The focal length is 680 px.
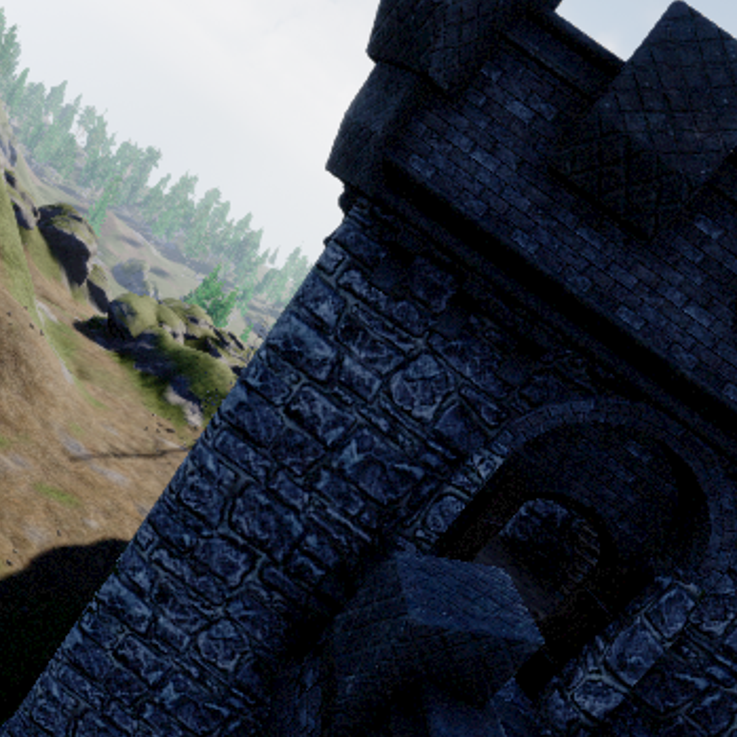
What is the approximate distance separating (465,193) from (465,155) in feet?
1.35

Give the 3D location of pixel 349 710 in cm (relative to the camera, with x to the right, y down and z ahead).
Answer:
(-19, 339, 630)

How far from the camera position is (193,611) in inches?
384

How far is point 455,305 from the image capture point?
347 inches

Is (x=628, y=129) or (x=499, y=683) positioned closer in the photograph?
(x=499, y=683)

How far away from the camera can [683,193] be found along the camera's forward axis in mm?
7659

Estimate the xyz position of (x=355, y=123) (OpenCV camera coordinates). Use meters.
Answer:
(-0.21, -2.87, 8.60)

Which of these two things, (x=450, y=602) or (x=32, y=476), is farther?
(x=32, y=476)

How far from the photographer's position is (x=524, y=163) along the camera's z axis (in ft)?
27.0

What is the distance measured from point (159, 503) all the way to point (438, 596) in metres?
5.00

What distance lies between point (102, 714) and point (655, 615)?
8.56 m

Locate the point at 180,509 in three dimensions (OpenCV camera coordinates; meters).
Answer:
(-2.80, 2.12, 9.61)

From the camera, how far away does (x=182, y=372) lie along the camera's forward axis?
141 ft

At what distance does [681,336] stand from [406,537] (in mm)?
4091

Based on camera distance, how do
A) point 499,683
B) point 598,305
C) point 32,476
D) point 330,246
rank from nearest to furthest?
point 499,683
point 598,305
point 330,246
point 32,476

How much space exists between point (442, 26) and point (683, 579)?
7.27 m

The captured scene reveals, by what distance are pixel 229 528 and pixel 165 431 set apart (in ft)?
92.2

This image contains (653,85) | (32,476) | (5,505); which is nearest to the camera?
(653,85)

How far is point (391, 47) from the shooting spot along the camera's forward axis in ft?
27.6

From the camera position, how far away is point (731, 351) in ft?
26.8

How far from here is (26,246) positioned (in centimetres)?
5423

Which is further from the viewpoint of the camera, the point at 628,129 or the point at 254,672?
the point at 254,672

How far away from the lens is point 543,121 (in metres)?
8.19
